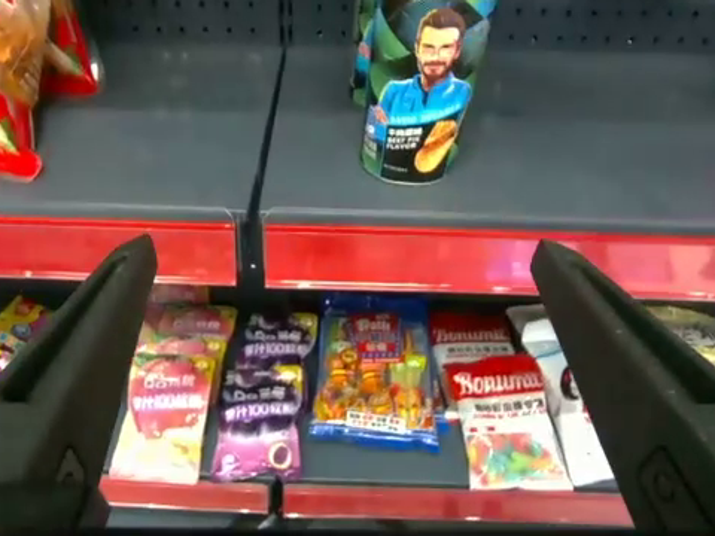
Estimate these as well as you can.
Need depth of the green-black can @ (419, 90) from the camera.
0.293 m.
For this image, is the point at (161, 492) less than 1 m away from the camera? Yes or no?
Yes.
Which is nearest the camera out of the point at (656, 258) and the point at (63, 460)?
The point at (63, 460).
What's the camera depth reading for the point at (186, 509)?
0.626 m.
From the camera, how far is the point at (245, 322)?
0.726 m.
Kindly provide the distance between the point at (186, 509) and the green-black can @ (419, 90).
0.603 m.
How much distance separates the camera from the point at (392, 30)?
0.280 m.
